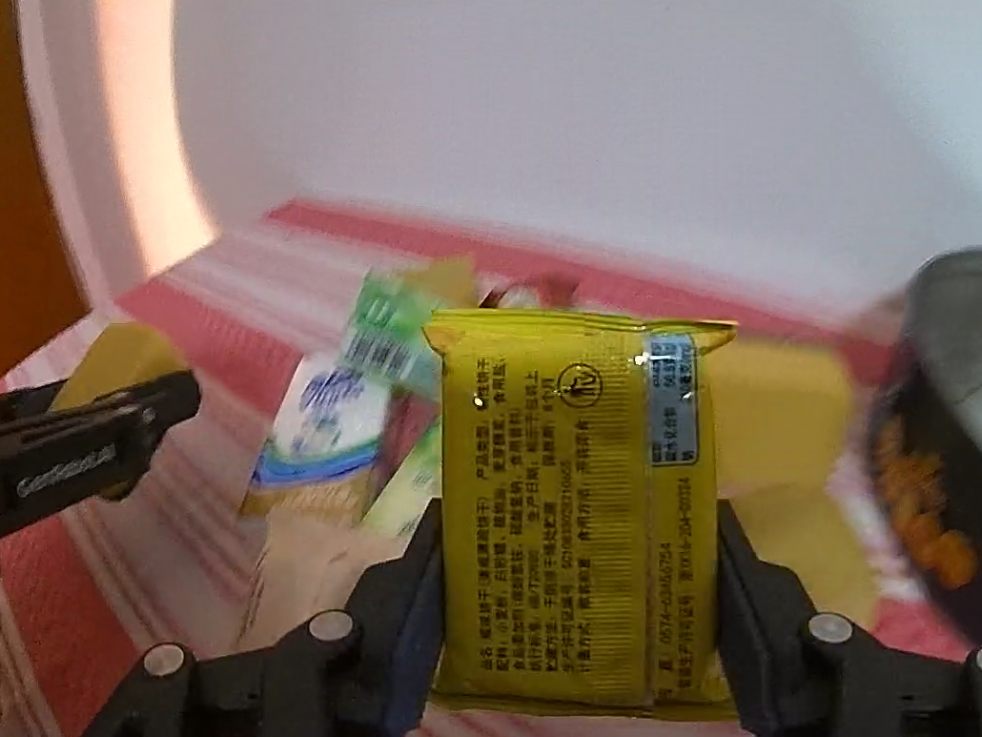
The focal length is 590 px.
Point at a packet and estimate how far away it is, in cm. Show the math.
Pixel: (577, 421)
Edges: (443, 507), (715, 513)
Size in the image = √((715 − 443)² + (513 − 507)²) = 272 px
True size ≈ 4.6 cm
Distance = focal length × true size / size in the image = 590 × 4.6 / 272 = 10.0 cm
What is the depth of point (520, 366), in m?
0.101
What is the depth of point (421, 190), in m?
0.466
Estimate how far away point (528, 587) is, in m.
0.094
